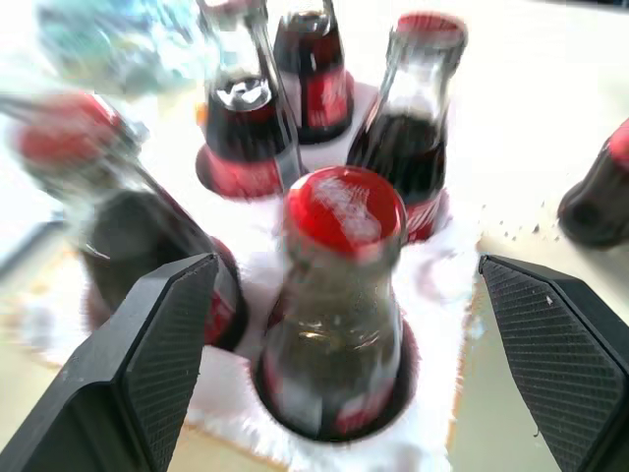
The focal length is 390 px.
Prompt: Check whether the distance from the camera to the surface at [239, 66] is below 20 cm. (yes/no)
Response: Yes

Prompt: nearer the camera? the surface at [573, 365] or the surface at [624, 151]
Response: The surface at [573, 365]

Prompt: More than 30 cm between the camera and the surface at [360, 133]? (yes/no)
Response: No

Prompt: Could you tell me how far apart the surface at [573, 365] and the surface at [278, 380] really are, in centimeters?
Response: About 8.9 cm

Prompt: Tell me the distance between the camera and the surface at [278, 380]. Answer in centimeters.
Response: About 13.0 cm

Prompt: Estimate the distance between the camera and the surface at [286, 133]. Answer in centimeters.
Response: About 19.9 cm

